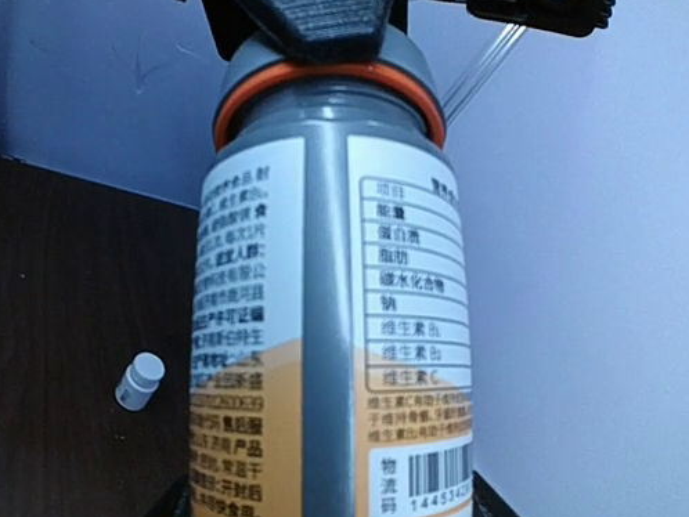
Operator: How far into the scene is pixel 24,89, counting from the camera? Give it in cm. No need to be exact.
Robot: 50 cm
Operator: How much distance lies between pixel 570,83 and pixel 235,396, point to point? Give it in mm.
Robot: 815 mm
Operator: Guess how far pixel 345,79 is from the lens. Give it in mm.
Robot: 81 mm
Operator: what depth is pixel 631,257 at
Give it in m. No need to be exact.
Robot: 0.59 m
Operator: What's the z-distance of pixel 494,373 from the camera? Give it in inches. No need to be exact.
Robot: 28 in
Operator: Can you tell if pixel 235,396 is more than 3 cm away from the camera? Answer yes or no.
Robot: Yes
